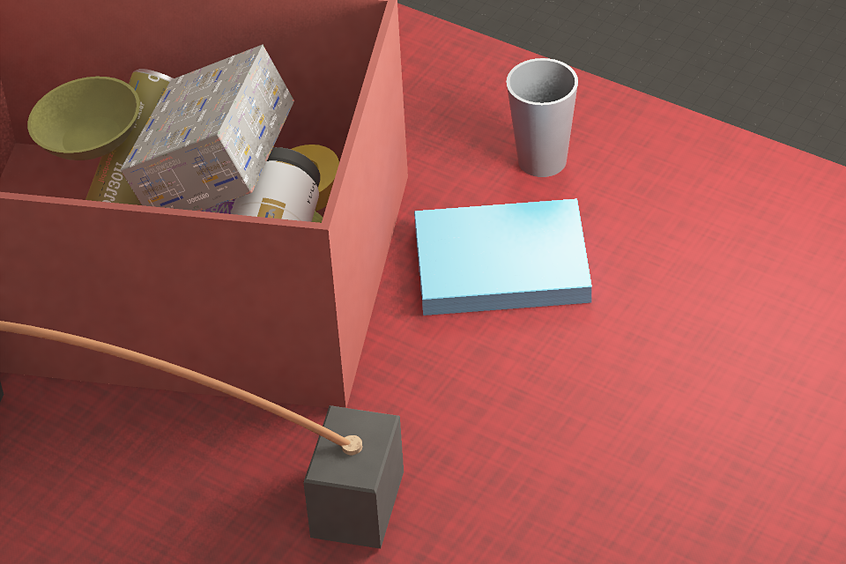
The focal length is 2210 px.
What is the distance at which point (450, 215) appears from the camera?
2.066 m

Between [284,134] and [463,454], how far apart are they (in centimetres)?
40.0

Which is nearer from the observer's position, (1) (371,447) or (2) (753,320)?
(1) (371,447)

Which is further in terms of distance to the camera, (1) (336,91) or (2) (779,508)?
(1) (336,91)

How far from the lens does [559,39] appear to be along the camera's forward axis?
345.3cm

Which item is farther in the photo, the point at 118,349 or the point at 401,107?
the point at 401,107

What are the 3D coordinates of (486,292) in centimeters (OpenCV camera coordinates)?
(5.7, 0.9, 199.5)

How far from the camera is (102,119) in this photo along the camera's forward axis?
199.3 centimetres

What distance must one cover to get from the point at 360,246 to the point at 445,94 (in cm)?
34.4

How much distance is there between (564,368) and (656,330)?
0.311 ft

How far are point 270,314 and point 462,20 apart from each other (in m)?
1.705

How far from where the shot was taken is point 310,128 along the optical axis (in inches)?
82.75

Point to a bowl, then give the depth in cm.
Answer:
(85, 117), 199.7 cm

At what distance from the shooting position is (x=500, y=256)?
79.73 inches

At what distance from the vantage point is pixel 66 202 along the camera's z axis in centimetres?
180.8

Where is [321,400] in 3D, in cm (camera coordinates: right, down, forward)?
(-8.9, 10.3, 192.7)

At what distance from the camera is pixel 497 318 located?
2002 mm

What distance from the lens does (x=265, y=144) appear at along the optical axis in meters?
1.894
